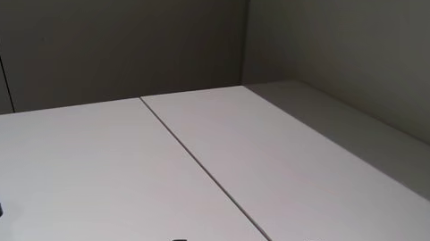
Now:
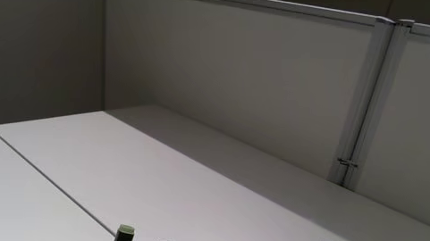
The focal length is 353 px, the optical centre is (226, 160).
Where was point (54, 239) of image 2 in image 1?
[195, 220]
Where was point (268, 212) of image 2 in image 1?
out of view
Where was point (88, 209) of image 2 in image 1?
[229, 191]
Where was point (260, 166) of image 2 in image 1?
[421, 159]
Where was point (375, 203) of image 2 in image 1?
out of view
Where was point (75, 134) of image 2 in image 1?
[216, 109]
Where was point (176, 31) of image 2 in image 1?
out of view
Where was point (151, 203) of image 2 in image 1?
[293, 191]
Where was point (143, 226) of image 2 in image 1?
[285, 217]
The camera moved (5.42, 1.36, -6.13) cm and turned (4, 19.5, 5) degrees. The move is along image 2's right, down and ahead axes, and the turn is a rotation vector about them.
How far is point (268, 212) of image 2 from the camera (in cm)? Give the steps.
In image 1: out of view, so can't triangulate
Depth by eye: about 68.2 cm
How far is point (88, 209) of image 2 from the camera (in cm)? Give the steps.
In image 1: (229, 191)
Lens distortion: small
With the camera's turn undone = (229, 191) rotated by (-4, -19.5, -5) degrees = (108, 224)
Shift in x = 108 - 88 = 20 px
Pixels from centre = 108 - 226 = -118 px
Depth = (focal length * move right - pixels from centre * move ahead) / shift = (353 * 5.42 - (-118) * (-6.13)) / 20 = (1913.26 - 723.34) / 20 = 1189.92 / 20 = 59.5 cm
